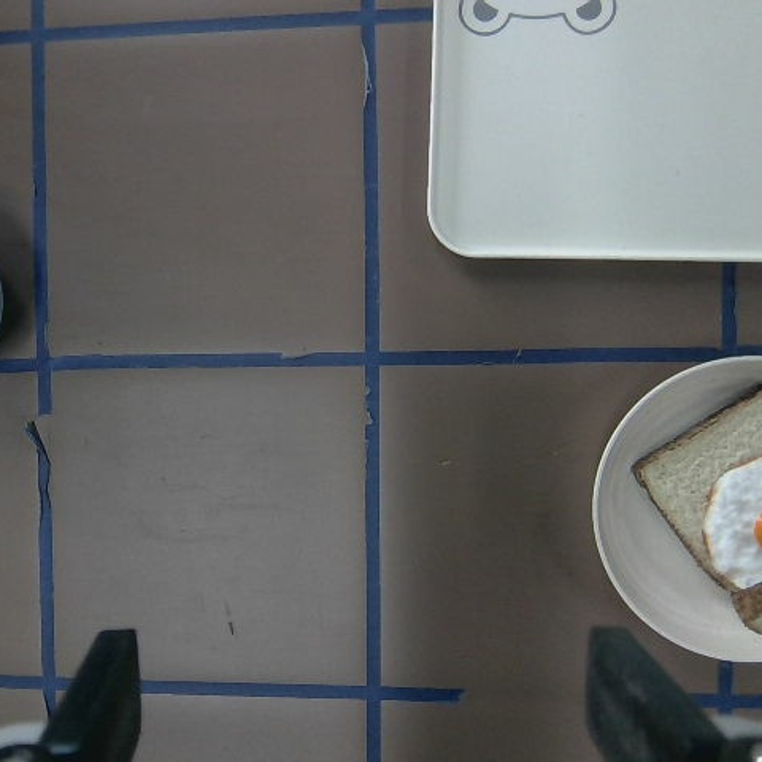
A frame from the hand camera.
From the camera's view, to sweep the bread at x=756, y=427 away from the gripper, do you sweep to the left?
No.
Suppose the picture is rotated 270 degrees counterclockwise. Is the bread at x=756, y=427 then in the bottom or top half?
Bottom.
